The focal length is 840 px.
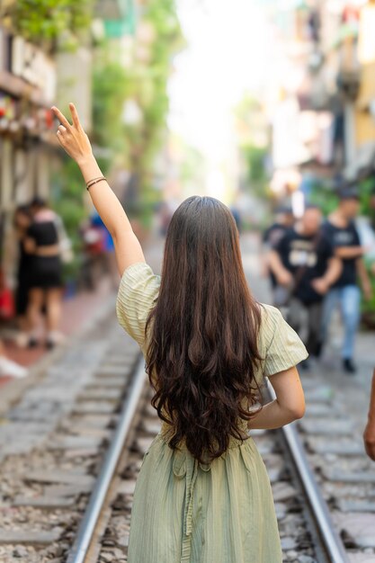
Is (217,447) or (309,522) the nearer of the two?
(217,447)

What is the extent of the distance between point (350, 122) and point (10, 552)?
2194 centimetres

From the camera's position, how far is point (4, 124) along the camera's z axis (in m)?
10.6

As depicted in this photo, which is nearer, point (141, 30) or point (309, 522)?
point (309, 522)

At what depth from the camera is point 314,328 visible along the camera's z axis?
9594 millimetres

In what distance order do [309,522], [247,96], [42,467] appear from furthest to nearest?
[247,96] → [42,467] → [309,522]

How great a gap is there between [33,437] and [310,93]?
84.5 ft

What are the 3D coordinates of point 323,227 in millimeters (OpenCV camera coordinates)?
(1480, -593, 9203)

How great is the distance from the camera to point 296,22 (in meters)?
35.4

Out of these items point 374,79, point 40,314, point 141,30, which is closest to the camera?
point 40,314

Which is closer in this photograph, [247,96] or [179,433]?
[179,433]

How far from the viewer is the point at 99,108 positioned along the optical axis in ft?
71.8

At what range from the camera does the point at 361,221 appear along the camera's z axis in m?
16.9

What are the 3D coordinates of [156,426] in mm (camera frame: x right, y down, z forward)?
(-253, 1203, 6992)

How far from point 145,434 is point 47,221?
4552mm

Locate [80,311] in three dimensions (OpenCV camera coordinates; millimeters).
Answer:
(-1896, 534, 14961)

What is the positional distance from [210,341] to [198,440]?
0.99 feet

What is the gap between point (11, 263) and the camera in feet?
50.2

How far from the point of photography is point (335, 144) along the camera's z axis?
2584 cm

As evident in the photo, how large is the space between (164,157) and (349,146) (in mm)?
44680

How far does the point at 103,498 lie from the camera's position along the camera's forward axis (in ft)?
16.4

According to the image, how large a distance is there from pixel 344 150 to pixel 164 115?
44.3ft

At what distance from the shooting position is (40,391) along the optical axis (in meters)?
8.57
